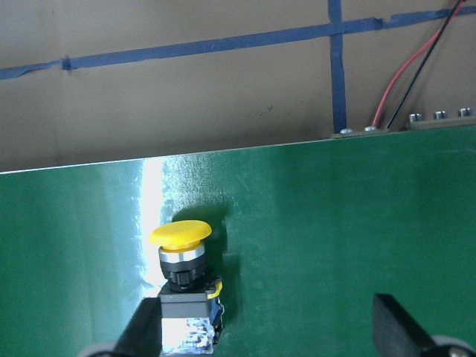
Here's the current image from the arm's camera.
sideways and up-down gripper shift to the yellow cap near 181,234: left by 5 centimeters, then up by 2 centimeters
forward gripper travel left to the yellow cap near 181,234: 5 centimeters
